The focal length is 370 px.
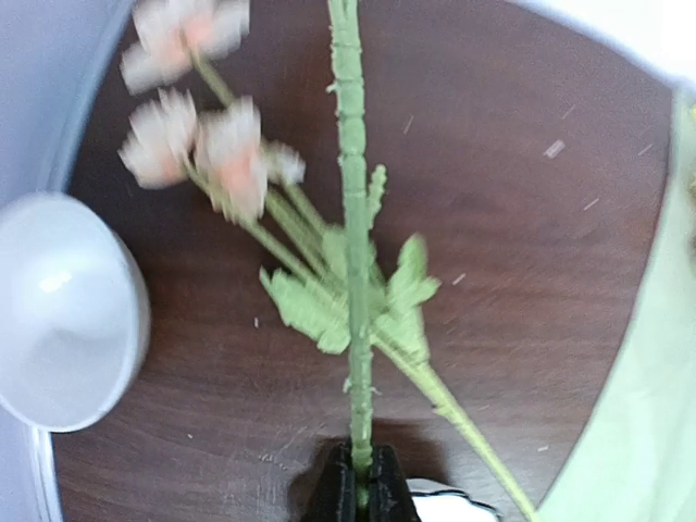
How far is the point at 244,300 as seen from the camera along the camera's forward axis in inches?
8.35

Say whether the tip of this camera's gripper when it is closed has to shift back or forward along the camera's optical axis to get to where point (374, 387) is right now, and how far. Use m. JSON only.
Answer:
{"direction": "forward", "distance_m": 0.127}

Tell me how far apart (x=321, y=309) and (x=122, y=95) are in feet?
0.695

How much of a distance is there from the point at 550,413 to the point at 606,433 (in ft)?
0.257

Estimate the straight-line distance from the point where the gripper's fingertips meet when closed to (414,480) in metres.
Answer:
0.151

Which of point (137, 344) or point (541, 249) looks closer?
point (137, 344)

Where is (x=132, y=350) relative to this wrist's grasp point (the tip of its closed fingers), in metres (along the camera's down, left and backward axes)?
(-0.018, 0.102, -0.047)

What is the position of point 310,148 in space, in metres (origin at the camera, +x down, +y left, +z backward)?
(-0.080, 0.030, -0.226)

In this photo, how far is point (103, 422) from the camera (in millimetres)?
188

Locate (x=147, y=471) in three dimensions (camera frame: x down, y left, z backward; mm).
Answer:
(132, 139, -191)

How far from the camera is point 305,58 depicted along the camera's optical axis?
0.761 ft

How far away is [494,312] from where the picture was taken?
238mm

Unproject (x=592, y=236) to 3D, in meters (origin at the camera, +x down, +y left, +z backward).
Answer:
(-0.030, -0.195, -0.260)

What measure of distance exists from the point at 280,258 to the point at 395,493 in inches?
6.64

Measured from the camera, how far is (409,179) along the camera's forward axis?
0.772ft

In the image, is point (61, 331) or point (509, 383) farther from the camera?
point (509, 383)

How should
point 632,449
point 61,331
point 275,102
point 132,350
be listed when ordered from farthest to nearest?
1. point 632,449
2. point 275,102
3. point 61,331
4. point 132,350

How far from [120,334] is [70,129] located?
15.9 centimetres

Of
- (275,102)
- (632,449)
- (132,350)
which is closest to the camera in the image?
(132,350)

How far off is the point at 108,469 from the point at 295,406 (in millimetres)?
144

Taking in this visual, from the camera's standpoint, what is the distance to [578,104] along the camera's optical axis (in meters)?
0.272

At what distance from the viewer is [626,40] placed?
30.6 cm

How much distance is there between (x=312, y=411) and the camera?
21.3 cm

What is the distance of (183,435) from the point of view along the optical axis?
19.8 centimetres

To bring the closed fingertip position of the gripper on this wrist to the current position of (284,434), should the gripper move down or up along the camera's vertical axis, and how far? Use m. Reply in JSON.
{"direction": "down", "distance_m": 0.048}

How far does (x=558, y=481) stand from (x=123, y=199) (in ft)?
1.281
